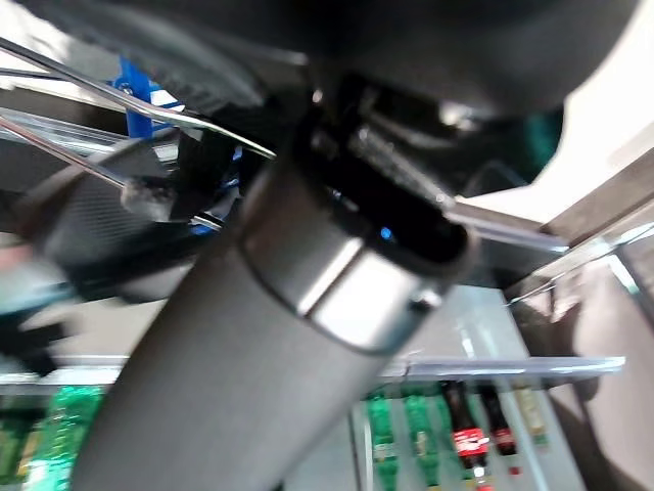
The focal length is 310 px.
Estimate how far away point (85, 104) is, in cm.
61.9
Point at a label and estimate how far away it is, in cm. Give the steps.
Position in the image: (471, 442)
Edges: (455, 445), (486, 439)
Size in pixels = √((486 - 455)² + (445 - 439)²) = 32 px
True size ≈ 6.3 cm
Distance = focal length · true size / size in pixels = 310 · 6.3 / 32 = 61.0 cm
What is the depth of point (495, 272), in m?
1.16
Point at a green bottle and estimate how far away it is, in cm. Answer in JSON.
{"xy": [384, 455], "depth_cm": 73.4}
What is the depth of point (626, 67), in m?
0.69
